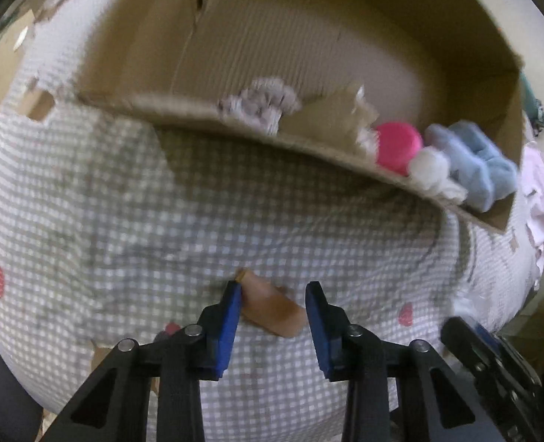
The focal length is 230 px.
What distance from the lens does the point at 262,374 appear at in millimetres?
118

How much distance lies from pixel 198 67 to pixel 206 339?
0.155 meters

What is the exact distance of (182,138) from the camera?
11.6cm

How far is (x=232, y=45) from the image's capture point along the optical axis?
12.2 centimetres

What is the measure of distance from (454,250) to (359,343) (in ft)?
0.646

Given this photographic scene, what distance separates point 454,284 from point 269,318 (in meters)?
0.197

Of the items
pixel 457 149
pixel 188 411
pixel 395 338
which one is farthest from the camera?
pixel 395 338

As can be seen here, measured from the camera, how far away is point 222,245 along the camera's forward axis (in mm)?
119

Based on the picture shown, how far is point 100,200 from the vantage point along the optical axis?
0.319 feet

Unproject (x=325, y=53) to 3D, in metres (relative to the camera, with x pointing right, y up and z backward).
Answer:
(0.041, 0.129, -0.139)

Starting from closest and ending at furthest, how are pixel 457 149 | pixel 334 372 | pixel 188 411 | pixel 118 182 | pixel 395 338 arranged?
pixel 188 411 < pixel 334 372 < pixel 118 182 < pixel 457 149 < pixel 395 338

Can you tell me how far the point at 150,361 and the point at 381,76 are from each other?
0.243m

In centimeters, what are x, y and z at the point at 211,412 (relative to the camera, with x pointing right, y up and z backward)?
(-3.7, -11.5, -9.9)

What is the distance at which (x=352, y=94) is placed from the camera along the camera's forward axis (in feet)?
0.396

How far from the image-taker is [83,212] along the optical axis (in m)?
0.095

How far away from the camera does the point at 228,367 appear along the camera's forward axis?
11.5 cm

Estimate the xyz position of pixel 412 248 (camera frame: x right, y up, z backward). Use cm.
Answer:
(11.8, -2.3, -16.5)

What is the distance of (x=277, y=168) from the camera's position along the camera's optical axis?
0.129 meters

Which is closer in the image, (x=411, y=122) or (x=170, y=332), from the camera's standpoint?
(x=170, y=332)

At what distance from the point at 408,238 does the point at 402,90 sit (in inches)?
5.41

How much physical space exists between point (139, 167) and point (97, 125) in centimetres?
4.1

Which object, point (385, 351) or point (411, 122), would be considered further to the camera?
point (411, 122)

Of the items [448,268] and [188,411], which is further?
[448,268]
